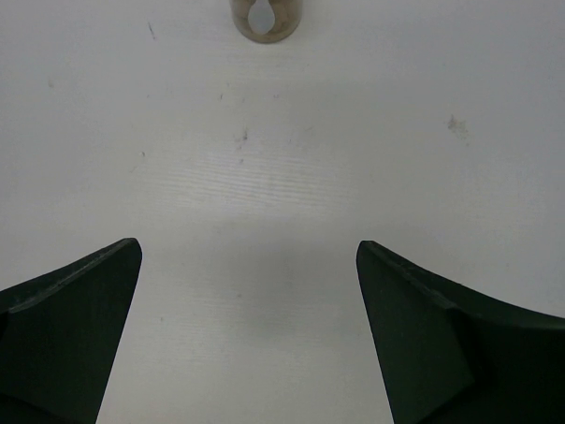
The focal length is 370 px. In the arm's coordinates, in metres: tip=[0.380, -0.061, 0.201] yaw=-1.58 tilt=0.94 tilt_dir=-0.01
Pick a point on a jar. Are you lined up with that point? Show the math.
Jar: at (267, 2)
Where the gripper would land if it went straight down: (255, 236)
Offset right in the image ≈ 0.008 m
Offset up in the image ≈ 0.180 m
Image right, in the arm's axes = (cos(yaw), sin(yaw)) = (cos(-1.58), sin(-1.58)) = (-0.009, -1.000)
Image up, in the arm's axes = (-sin(yaw), cos(yaw)) = (1.000, -0.009)
Move = offset right × image right + offset up × image up = 0.008 × (-0.009, -1.000) + 0.180 × (1.000, -0.009) = (0.180, -0.010) m
Target = tip + move = (0.380, -0.061) + (0.180, -0.010) = (0.560, -0.071) m
Length of the move = √(0.180² + (-0.010)²) = 0.180 m
Lined up (within 0.02 m)? 0.180 ≥ 0.02, so no
